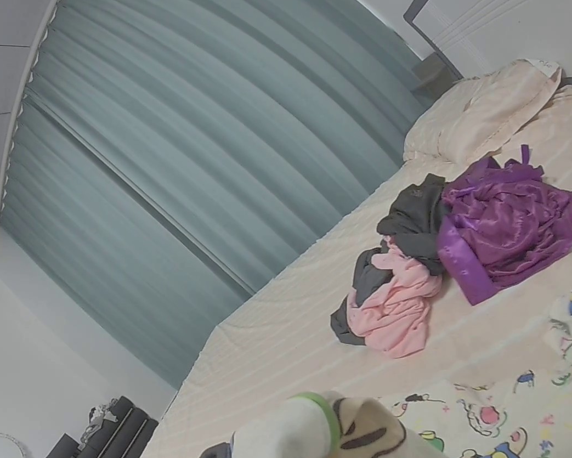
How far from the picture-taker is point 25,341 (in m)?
1.927

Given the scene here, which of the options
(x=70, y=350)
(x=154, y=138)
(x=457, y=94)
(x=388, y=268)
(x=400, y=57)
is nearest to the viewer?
(x=388, y=268)

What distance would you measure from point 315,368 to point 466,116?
781 mm

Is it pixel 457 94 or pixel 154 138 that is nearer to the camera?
pixel 457 94

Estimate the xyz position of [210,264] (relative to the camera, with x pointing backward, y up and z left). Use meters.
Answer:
(-1.954, -0.239, 0.528)

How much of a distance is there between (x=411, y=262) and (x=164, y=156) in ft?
5.557

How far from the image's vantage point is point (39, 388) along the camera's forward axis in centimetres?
174.5

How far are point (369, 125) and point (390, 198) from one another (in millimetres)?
707

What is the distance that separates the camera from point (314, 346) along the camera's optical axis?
26.39 inches

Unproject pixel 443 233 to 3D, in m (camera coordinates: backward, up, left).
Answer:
(-0.465, 0.002, -0.265)

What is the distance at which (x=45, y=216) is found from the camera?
6.831 ft

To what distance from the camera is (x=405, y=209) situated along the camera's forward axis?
2.006 feet

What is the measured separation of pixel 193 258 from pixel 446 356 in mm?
1811

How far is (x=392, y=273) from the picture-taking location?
1.846ft

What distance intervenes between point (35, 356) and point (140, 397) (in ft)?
3.905

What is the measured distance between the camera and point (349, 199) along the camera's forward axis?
1.685m

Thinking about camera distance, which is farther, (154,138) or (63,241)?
(63,241)

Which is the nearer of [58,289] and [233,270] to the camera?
[233,270]

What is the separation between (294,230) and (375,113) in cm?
82.0

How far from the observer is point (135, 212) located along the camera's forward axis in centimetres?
191.2

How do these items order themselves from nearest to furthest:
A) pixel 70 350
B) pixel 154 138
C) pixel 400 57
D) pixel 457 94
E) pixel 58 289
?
pixel 457 94 < pixel 400 57 < pixel 154 138 < pixel 70 350 < pixel 58 289

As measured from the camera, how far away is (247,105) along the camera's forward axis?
1606 mm

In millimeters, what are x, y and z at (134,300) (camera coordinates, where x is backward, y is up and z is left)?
(-2196, -587, 1325)
